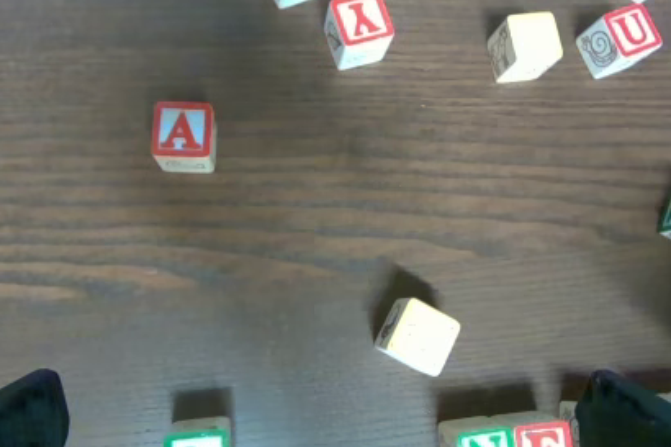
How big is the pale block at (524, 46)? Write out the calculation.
Actual size ≈ 4.1 cm
Edge pixels: (489, 54), (559, 40)
Apparent size = √((559 - 489)² + (54 - 40)²) = 71 px
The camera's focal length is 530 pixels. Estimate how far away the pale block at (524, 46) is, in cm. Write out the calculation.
Distance from the camera = focal length × actual size / apparent size = 530 × 4.1 / 71 = 30.6 cm
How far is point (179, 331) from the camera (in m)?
0.286
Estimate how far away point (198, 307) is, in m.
0.290
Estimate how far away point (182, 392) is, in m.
0.281
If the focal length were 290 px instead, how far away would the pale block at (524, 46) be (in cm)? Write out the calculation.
Distance from the camera = focal length × actual size / apparent size = 290 × 4.1 / 71 = 16.7 cm
